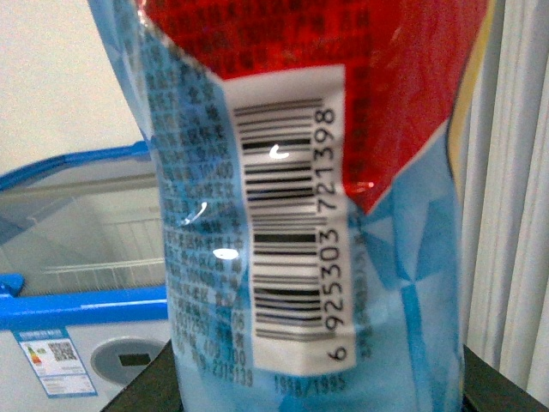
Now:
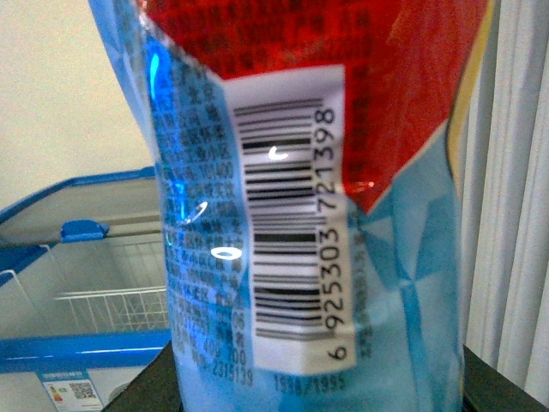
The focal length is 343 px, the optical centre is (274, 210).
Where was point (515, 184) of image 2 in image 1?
[515, 185]
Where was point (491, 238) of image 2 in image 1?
[490, 238]
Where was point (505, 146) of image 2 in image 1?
[505, 146]
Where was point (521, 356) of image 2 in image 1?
[520, 357]
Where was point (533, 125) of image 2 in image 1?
[532, 125]
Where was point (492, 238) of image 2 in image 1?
[492, 238]
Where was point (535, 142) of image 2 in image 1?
[535, 143]
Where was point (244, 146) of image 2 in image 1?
moved
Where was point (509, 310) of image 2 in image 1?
[508, 310]
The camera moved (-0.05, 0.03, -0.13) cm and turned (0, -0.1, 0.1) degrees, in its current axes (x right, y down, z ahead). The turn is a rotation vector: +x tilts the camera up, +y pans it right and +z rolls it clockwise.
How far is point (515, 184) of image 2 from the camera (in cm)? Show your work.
Same point in image 1: (515, 185)
Lens distortion: small
Without the rotation = (515, 185) rotated by (0, 0.1, -0.1) degrees = (516, 185)
Disparity in x = 516 − 515 = 1 px, too small to triangulate
Estimated depth ≈ 40.0 cm
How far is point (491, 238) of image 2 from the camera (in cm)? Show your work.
Same point in image 1: (490, 238)
Lens distortion: small
Without the rotation = (490, 238) rotated by (0, 0.1, -0.1) degrees = (491, 238)
Disparity in x = 491 − 491 = 0 px, too small to triangulate
Estimated depth ≈ 45.0 cm
